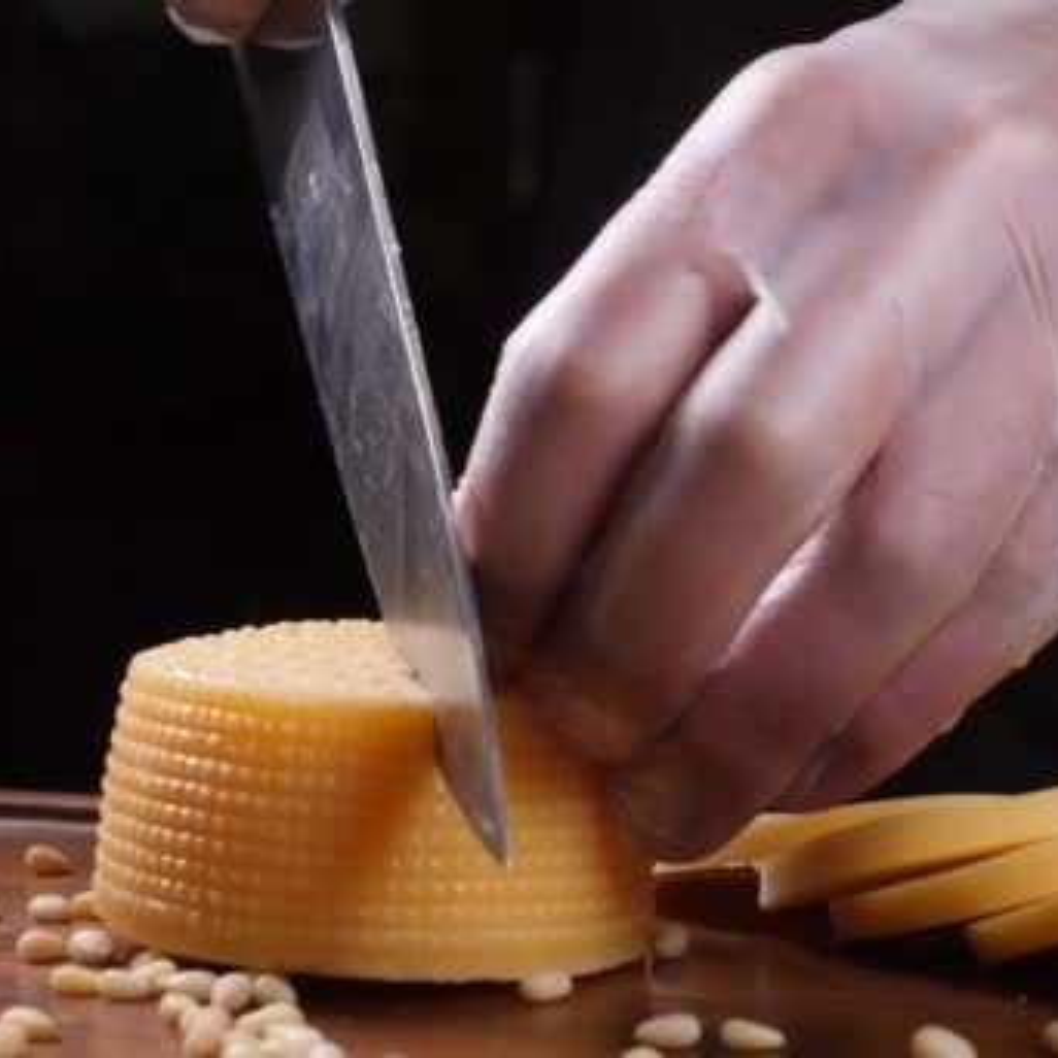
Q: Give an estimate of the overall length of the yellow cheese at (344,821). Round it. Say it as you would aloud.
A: nine centimetres
